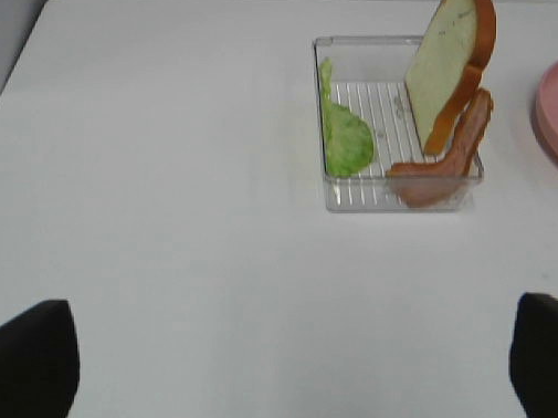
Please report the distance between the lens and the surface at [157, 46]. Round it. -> approx. 0.61 m
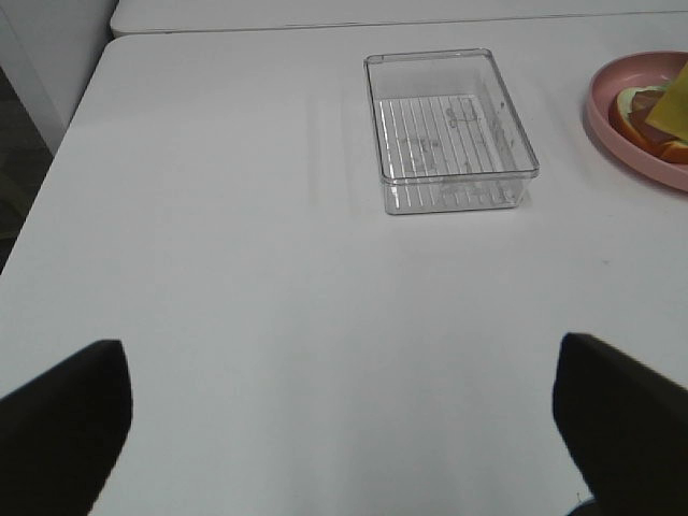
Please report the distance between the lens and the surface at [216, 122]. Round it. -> approx. 0.56 m
